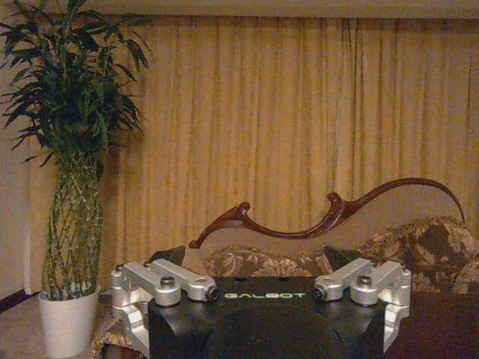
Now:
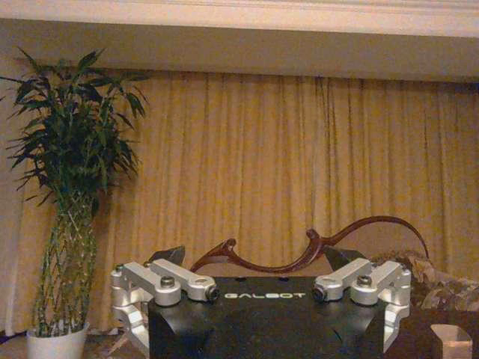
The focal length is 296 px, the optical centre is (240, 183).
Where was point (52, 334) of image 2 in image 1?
[63, 297]
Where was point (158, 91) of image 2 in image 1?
[163, 40]
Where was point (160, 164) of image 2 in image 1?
[168, 122]
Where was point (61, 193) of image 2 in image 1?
[61, 153]
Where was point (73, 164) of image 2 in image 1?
[72, 121]
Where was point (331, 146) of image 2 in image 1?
[358, 99]
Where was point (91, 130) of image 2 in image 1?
[88, 83]
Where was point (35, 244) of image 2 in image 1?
[45, 206]
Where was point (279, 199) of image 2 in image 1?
[298, 159]
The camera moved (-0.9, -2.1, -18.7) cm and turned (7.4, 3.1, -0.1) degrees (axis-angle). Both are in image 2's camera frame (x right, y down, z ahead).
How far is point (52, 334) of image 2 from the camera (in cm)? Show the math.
Match in image 1: (63, 297)
Lens distortion: small
Corrected for the turn = (63, 297) rotated by (-7.4, -3.1, 0.1) degrees = (28, 348)
Shift in x = 28 − 52 = -24 px
Pixels from centre = 28 − 240 = -212 px
Depth = (focal length × move right − pixels from centre × move ahead) / shift = (296 × (-0.9) − (-212) × (-18.7)) / (-24) = (-266.4 − 3964.4) / (-24) = -4230.8 / (-24) = 176.3 cm
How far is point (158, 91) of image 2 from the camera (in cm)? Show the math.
Match in image 1: (163, 40)
Lens distortion: small
Corrected for the turn = (163, 40) rotated by (-7.4, -3.1, 0.1) degrees = (150, 83)
Shift in x = 150 − 158 = -8 px, too small to triangulate
Depth by eye ≈ 266.6 cm
